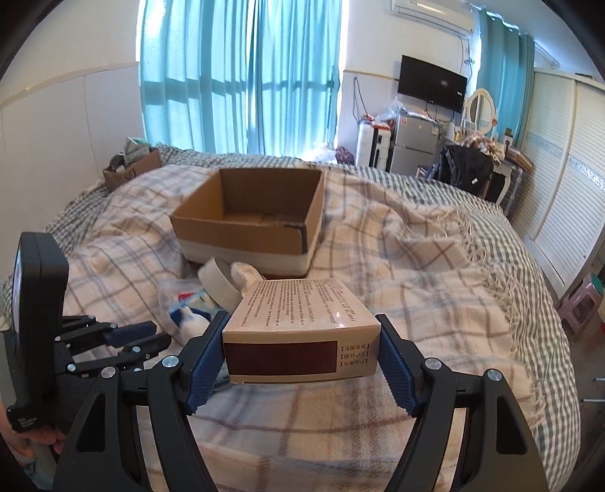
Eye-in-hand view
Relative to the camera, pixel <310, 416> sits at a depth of 141 millimeters.
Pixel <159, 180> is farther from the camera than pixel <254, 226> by 252 millimeters.
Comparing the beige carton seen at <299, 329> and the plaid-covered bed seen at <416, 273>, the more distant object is the plaid-covered bed.
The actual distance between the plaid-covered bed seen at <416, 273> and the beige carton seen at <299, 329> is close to 297 millimeters.
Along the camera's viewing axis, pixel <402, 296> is 262 millimeters out.
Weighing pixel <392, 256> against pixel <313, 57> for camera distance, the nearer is pixel <392, 256>.
